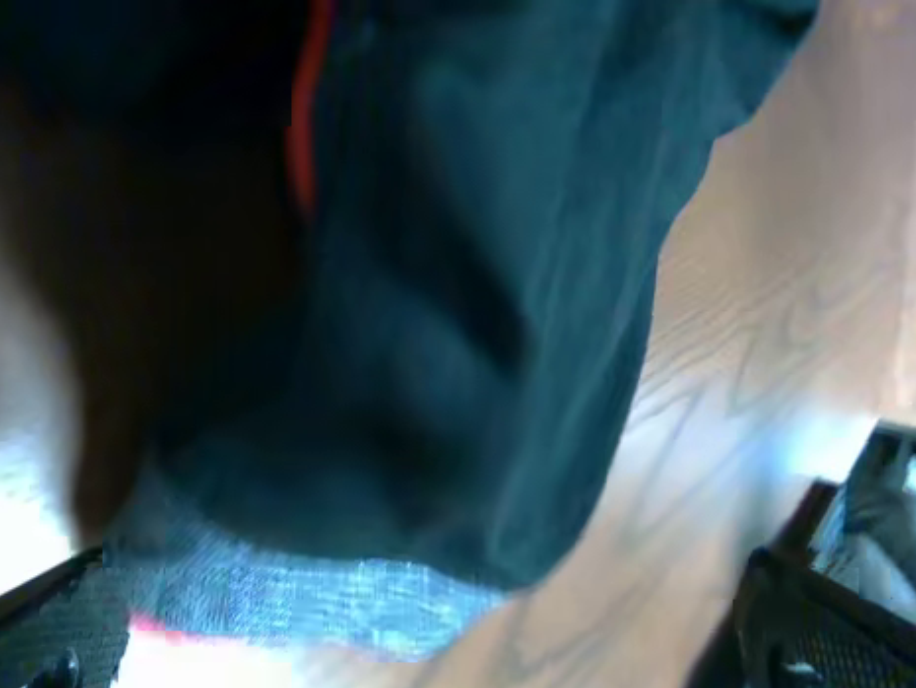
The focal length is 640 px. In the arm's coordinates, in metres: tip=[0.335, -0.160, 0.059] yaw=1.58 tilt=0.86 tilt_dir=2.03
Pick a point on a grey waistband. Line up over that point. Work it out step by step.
Grey waistband: at (322, 594)
Going straight down, the gripper lands at: (352, 552)
Error right in the picture ≈ 0.003 m
Error up in the picture ≈ -0.013 m
Picture right, in the arm's axes = (cos(yaw), sin(yaw)) = (cos(1.58), sin(1.58)) = (-0.009, 1.000)
Picture up, in the arm's axes = (-sin(yaw), cos(yaw)) = (-1.000, -0.009)
Move = error right × picture right + error up × picture up = 0.003 × (-0.009, 1.000) + (-0.013) × (-1.000, -0.009) = (0.013, 0.003) m
Goal = tip + move = (0.335, -0.160) + (0.013, 0.003) = (0.348, -0.157) m
Distance to move = √(0.013² + 0.003²) = 0.013 m
Lined up already (within 0.02 m)? 0.013 < 0.02, so yes
